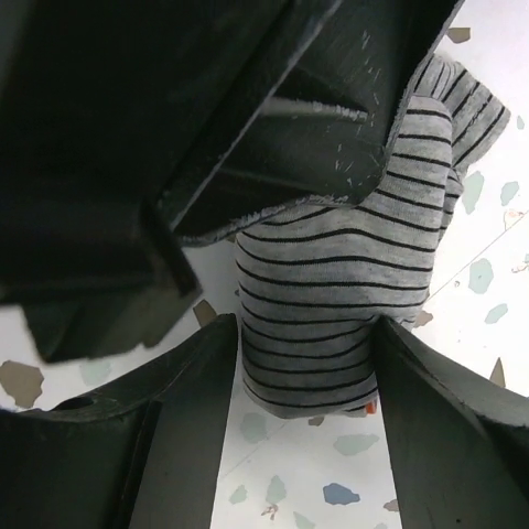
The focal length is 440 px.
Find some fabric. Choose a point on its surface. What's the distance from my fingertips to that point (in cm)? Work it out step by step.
Where the fingertips would meet: at (302, 323), depth ≈ 14.9 cm
Fabric: at (323, 270), depth ≈ 12.2 cm
Forward = object depth - fingertip depth = 12.2 - 14.9 = -2.7 cm
Right of the fingertips ≈ 0.6 cm
Down from the fingertips ≈ -1.8 cm
Distance = √(forward² + right² + down²) = √((-2.7)² + 0.6² + (-1.8)²) = 3.3 cm
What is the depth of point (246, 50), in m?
0.038
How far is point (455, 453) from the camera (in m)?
0.066
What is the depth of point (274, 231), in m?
0.120
